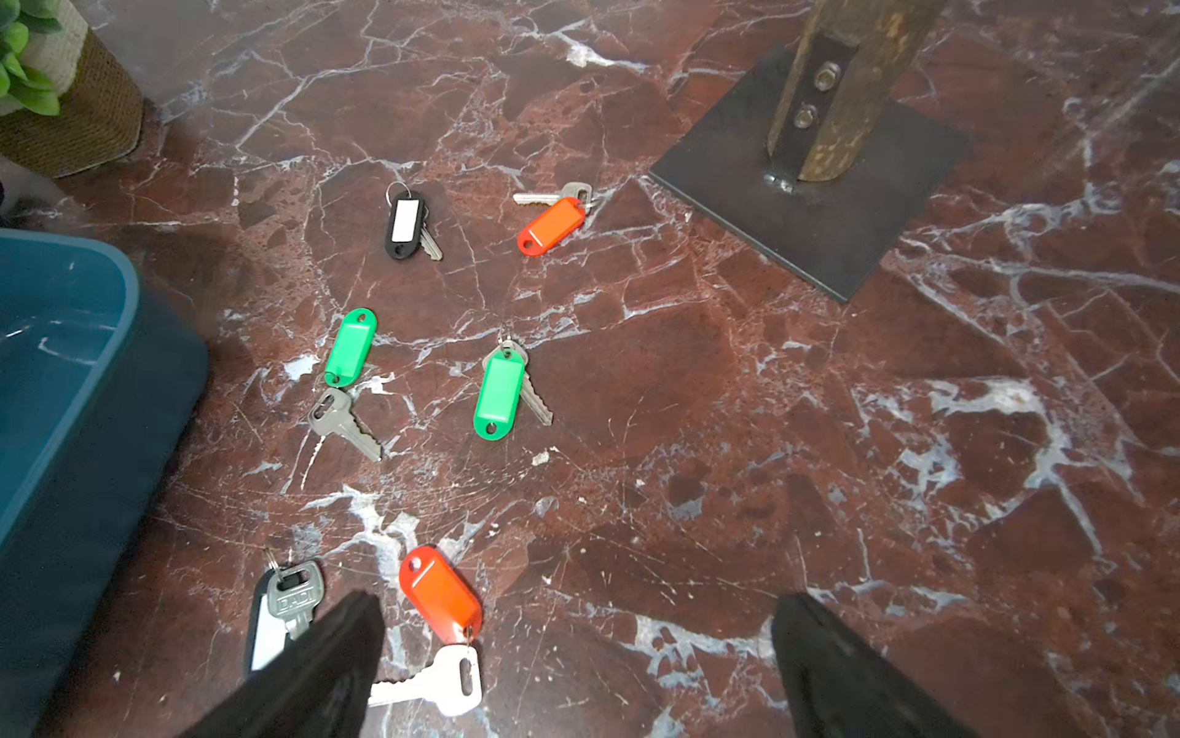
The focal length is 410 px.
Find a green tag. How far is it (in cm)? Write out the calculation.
Location: (354, 339)
Endpoints: (337, 386), (366, 309)
Span in the image = sqrt((366 - 337)^2 + (386 - 309)^2) = 82 px
True span ≈ 4.8 cm
Depth = focal length * true span / span in the image = 410 * 4.8 / 82 = 24.0 cm
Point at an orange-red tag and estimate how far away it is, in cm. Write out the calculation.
Location: (563, 216)
Endpoints: (521, 251), (579, 205)
Span in the image = sqrt((579 - 521)^2 + (251 - 205)^2) = 74 px
True span ≈ 4.7 cm
Depth = focal length * true span / span in the image = 410 * 4.7 / 74 = 26.0 cm
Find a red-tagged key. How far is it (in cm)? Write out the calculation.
Location: (436, 588)
Endpoints: (407, 554), (474, 637)
Span in the image = sqrt((474 - 407)^2 + (637 - 554)^2) = 107 px
True span ≈ 4.9 cm
Depth = focal length * true span / span in the image = 410 * 4.9 / 107 = 18.8 cm
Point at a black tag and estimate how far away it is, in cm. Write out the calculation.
Location: (407, 213)
Endpoints: (400, 259), (410, 190)
Span in the image = sqrt((410 - 400)^2 + (259 - 190)^2) = 70 px
True span ≈ 4.6 cm
Depth = focal length * true span / span in the image = 410 * 4.6 / 70 = 26.9 cm
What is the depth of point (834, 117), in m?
0.216
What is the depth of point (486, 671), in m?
0.187
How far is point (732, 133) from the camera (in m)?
0.280
